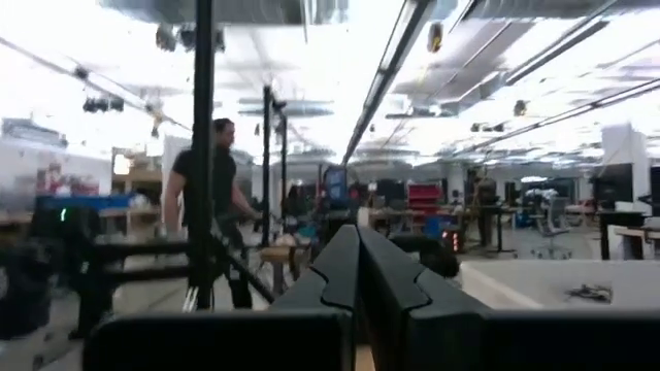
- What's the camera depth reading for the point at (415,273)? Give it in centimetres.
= 7.2
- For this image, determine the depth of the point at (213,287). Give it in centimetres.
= 77.7
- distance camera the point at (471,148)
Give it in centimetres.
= 557.6
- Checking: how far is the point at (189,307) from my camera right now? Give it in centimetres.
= 67.8
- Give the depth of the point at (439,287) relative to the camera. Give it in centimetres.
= 6.7
